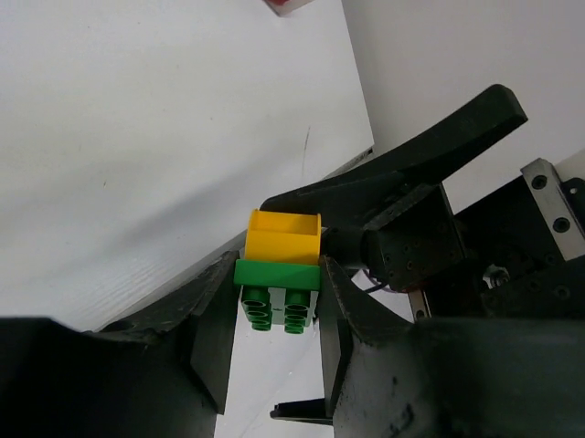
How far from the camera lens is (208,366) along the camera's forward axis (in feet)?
0.304

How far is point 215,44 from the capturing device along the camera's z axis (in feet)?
1.362

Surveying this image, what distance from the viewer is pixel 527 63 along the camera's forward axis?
57.3 centimetres

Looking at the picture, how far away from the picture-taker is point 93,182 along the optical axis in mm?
304

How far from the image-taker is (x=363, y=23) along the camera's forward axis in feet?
2.266

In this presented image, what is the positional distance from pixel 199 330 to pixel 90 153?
0.279 metres

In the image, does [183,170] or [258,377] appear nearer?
[183,170]

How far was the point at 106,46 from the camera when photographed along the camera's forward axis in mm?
316

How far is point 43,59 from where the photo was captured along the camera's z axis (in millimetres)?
277

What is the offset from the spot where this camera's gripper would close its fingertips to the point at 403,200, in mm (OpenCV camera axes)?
(65, -28, 42)

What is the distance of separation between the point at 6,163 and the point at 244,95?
0.882ft

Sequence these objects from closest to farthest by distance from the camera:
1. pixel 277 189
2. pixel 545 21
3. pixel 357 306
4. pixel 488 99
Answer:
pixel 357 306, pixel 488 99, pixel 277 189, pixel 545 21

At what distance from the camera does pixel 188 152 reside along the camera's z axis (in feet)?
1.249

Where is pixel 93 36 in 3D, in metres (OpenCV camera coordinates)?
(-0.172, -0.161, 0.308)

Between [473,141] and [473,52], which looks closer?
[473,141]

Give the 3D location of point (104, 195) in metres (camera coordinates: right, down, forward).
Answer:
(-0.163, -0.023, 0.310)

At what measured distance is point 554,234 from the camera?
14.5 cm

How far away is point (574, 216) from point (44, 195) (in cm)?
33.3

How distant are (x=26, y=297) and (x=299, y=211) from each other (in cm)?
22.4

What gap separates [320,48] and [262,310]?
21.78 inches

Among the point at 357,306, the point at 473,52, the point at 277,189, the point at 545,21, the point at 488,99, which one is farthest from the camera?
the point at 473,52

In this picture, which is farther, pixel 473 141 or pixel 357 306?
pixel 473 141

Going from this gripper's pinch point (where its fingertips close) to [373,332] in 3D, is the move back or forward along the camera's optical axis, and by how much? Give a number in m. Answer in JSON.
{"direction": "back", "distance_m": 0.079}

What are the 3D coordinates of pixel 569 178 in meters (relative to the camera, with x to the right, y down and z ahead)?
(0.115, -0.018, 0.147)

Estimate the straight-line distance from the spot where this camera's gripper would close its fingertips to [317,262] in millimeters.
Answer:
17

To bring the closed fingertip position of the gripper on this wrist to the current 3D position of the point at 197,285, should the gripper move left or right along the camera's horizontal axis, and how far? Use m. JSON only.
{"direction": "left", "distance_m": 0.022}

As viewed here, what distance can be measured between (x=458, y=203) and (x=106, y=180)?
66.0 centimetres
